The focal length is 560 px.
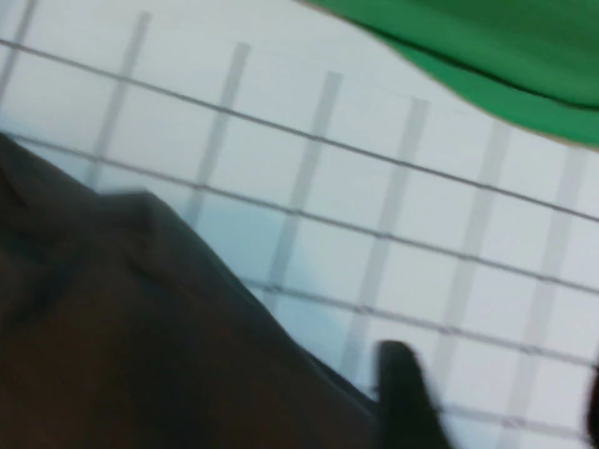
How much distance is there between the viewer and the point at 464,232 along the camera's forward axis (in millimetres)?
271

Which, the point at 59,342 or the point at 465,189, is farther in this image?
the point at 465,189

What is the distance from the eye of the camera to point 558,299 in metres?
0.278

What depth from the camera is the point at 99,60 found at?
0.244 meters

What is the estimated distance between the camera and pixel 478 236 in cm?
27.2

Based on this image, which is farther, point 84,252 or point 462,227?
point 462,227

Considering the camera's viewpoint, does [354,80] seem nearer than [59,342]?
No

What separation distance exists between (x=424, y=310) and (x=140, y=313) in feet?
0.421

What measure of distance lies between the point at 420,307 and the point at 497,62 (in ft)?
0.405

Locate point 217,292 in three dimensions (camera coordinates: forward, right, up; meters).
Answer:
(0.230, -0.033, -0.028)

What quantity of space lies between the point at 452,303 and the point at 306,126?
108 mm

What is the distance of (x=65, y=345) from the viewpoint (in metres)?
0.216

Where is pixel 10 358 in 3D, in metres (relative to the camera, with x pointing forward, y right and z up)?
(0.213, -0.108, -0.050)

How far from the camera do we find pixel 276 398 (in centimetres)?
22.7

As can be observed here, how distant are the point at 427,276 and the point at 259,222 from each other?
0.273 ft

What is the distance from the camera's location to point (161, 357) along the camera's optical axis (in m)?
0.221

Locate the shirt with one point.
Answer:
(47, 312)

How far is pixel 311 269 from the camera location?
25.6 centimetres
